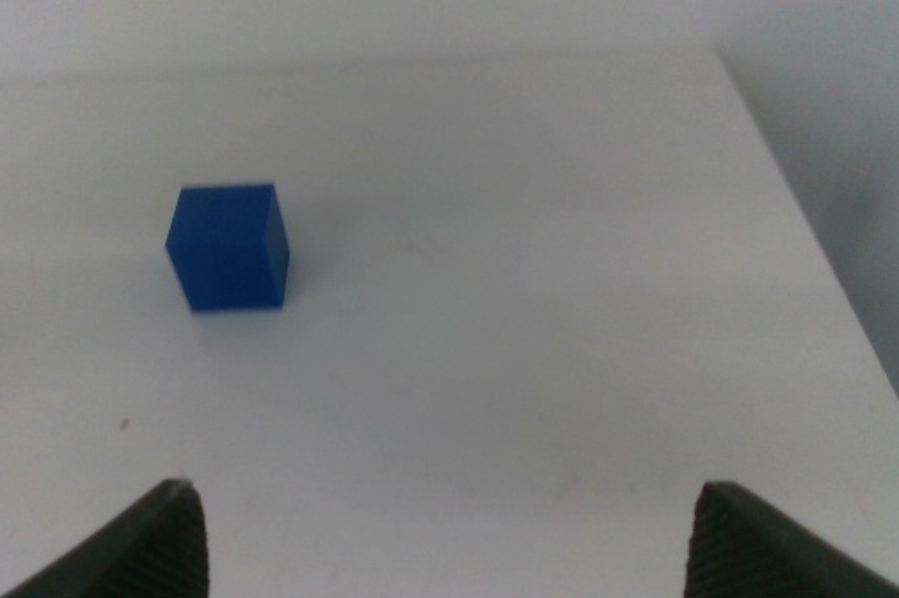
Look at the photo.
Horizontally, the blue cube is offset from the gripper to the left.
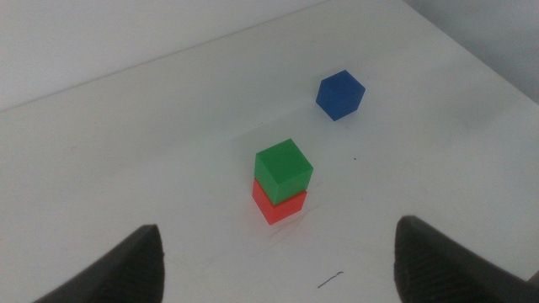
Horizontally, the green cube is offset from the gripper to the right.
